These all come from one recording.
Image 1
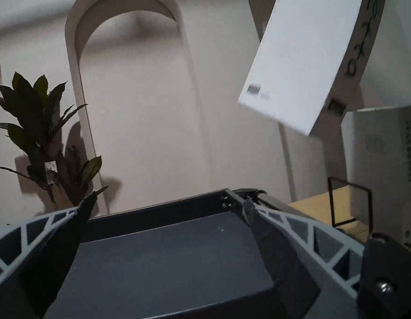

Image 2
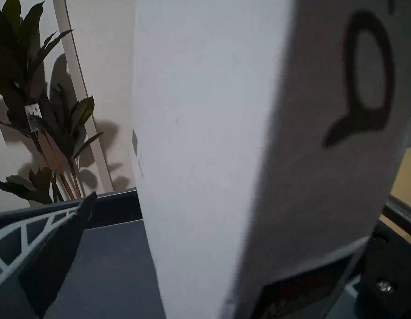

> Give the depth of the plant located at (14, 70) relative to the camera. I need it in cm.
78 centimeters
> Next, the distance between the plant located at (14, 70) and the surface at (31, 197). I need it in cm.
61 centimeters
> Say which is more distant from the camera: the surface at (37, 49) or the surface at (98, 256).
The surface at (37, 49)
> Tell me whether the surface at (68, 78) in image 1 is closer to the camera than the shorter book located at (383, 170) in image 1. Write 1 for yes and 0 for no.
0
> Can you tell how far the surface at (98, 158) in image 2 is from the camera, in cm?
127 centimeters
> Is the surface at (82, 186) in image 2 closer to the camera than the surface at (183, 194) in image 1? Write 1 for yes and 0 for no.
1
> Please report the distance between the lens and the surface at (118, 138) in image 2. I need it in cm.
138 centimeters
